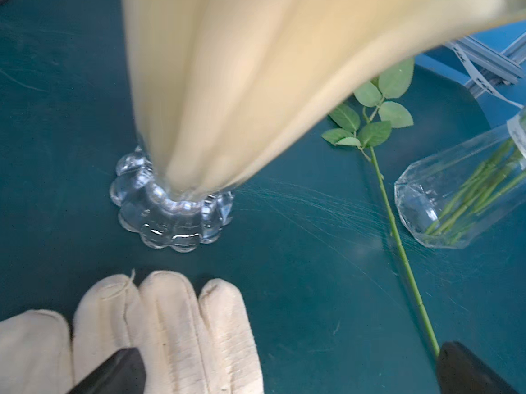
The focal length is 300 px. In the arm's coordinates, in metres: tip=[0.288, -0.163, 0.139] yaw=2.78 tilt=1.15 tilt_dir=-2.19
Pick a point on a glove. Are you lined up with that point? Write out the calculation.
Glove: at (190, 334)
Going straight down, the gripper lands at: (195, 371)
Offset right in the image ≈ -0.007 m
Offset up in the image ≈ 0.018 m
Image right, in the arm's axes = (cos(yaw), sin(yaw)) = (cos(2.78), sin(2.78)) = (-0.935, 0.354)
Image up, in the arm's axes = (-sin(yaw), cos(yaw)) = (-0.354, -0.935)
Move = offset right * image right + offset up * image up = -0.007 * (-0.935, 0.354) + 0.018 * (-0.354, -0.935) = (0.000, -0.019) m
Target = tip + move = (0.288, -0.163) + (0.000, -0.019) = (0.288, -0.182) m
Length of the move = sqrt(0.000^2 + (-0.019)^2) = 0.019 m
Lined up (within 0.02 m)? 0.019 < 0.02, so yes
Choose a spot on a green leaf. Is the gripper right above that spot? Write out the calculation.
Green leaf: at (395, 113)
Going straight down, the gripper lands at: (195, 371)
Offset right in the image ≈ 0.210 m
Offset up in the image ≈ 0.279 m
Image right, in the arm's axes = (cos(yaw), sin(yaw)) = (cos(2.78), sin(2.78)) = (-0.935, 0.354)
Image up, in the arm's axes = (-sin(yaw), cos(yaw)) = (-0.354, -0.935)
Move = offset right * image right + offset up * image up = 0.210 * (-0.935, 0.354) + 0.279 * (-0.354, -0.935) = (-0.295, -0.187) m
Target = tip + move = (0.288, -0.163) + (-0.295, -0.187) = (-0.007, -0.350) m
Length of the move = sqrt((-0.295)^2 + (-0.187)^2) = 0.349 m
Lined up (within 0.02 m)? 0.349 >= 0.02, so no
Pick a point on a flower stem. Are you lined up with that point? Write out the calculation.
Flower stem: at (392, 218)
Going straight down, the gripper lands at: (195, 371)
Offset right in the image ≈ 0.197 m
Offset up in the image ≈ 0.144 m
Image right, in the arm's axes = (cos(yaw), sin(yaw)) = (cos(2.78), sin(2.78)) = (-0.935, 0.354)
Image up, in the arm's axes = (-sin(yaw), cos(yaw)) = (-0.354, -0.935)
Move = offset right * image right + offset up * image up = 0.197 * (-0.935, 0.354) + 0.144 * (-0.354, -0.935) = (-0.235, -0.065) m
Target = tip + move = (0.288, -0.163) + (-0.235, -0.065) = (0.053, -0.228) m
Length of the move = sqrt((-0.235)^2 + (-0.065)^2) = 0.244 m
Lined up (within 0.02 m)? 0.244 >= 0.02, so no
